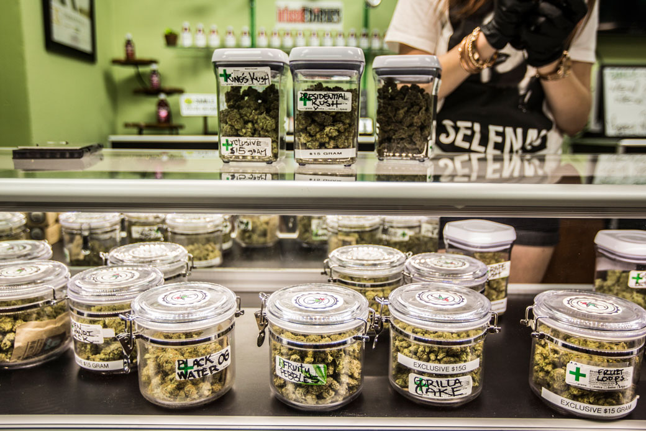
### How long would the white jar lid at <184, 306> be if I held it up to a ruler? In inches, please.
It comes to about 4.9 in.

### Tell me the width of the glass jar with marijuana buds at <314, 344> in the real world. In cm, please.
I'd put it at 12.9 cm.

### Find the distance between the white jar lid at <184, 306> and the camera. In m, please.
Depth: 0.759 m.

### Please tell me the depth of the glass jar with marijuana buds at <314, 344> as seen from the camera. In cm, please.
It's roughly 72.7 cm from the lens.

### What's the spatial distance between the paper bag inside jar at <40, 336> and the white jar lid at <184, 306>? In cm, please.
About 22.5 cm apart.

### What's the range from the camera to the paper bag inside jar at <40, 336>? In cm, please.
The paper bag inside jar at <40, 336> sits about 83.5 cm away.

